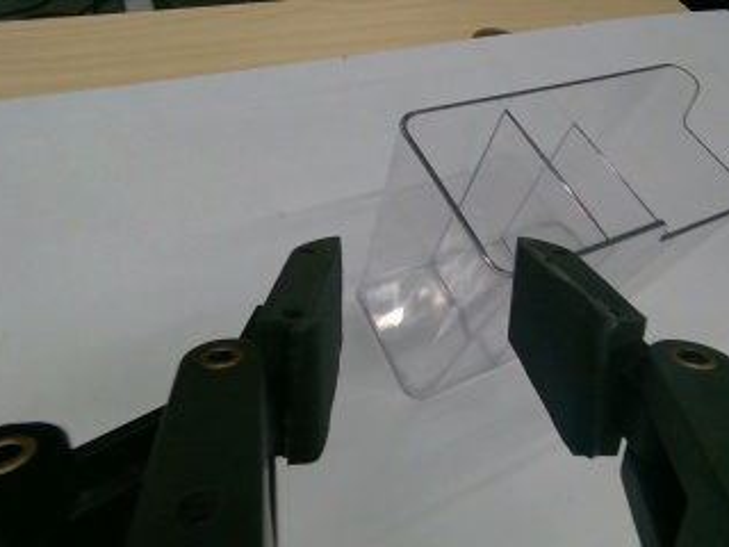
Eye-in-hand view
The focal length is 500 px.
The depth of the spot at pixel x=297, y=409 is 8.1 cm.
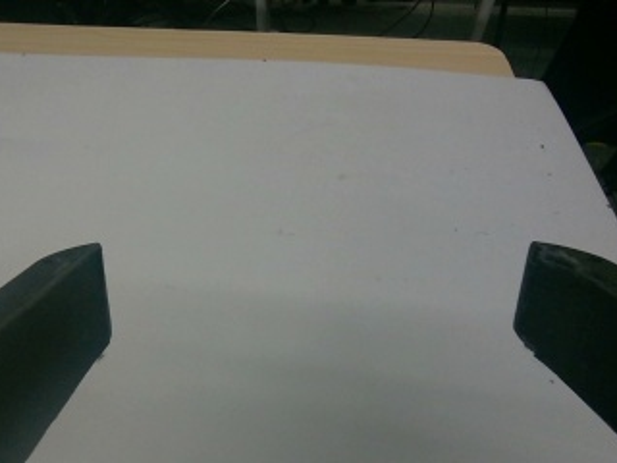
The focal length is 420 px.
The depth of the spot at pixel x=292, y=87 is 29.4 cm.
